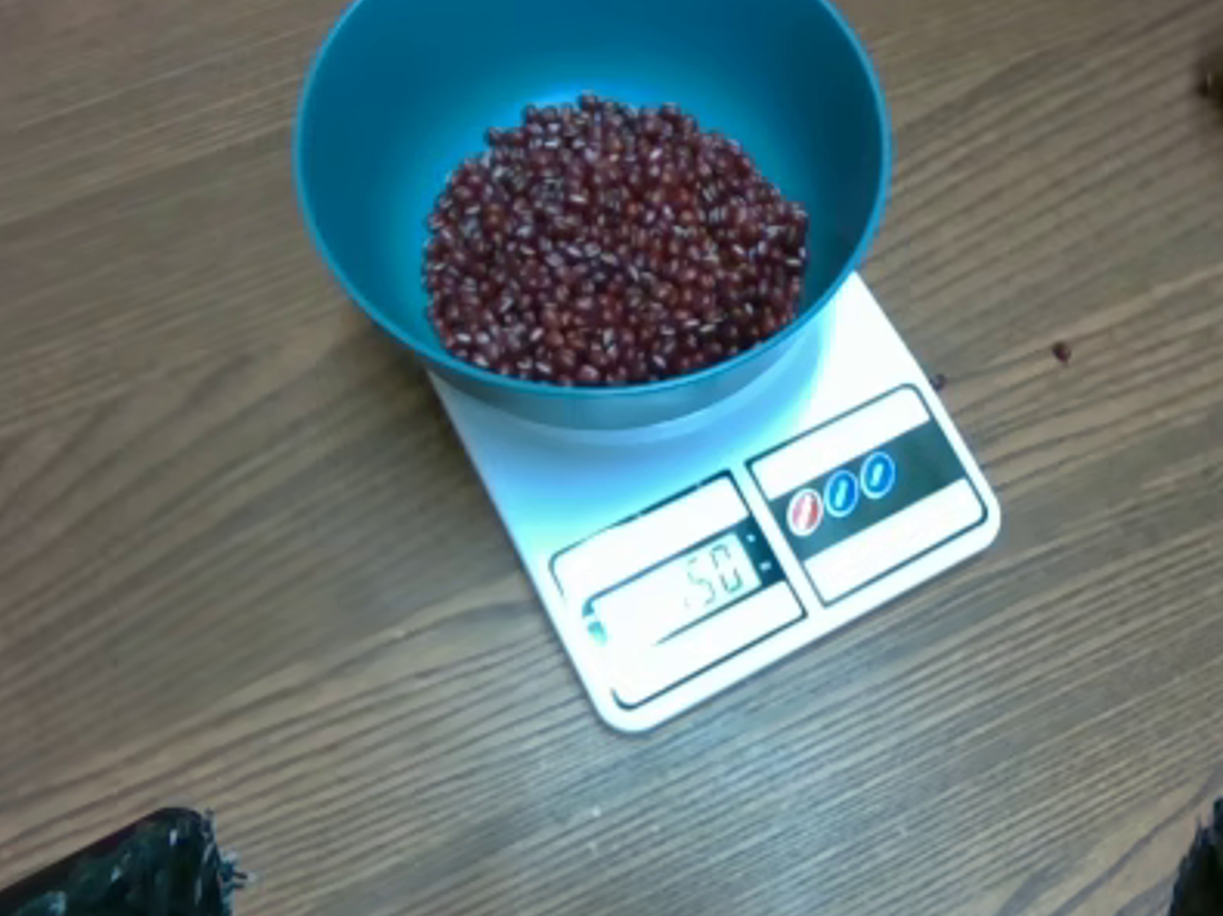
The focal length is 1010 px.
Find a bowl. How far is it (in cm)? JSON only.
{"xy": [475, 35], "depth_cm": 32.6}
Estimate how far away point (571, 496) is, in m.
0.331
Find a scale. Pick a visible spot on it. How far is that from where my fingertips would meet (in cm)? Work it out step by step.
Where the fingertips would meet: pixel (706, 869), depth ≈ 9.5 cm
Scale: pixel (722, 527), depth ≈ 33.2 cm
Ahead = object depth - fingertip depth = 33.2 - 9.5 = 23.7 cm
Right of the fingertips ≈ 0.3 cm
Down from the fingertips ≈ -2.9 cm
Total distance = √(ahead² + right² + down²) = √(23.7² + 0.3² + (-2.9)²) = 23.9 cm
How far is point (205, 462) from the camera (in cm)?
35.1
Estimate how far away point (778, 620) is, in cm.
32.8
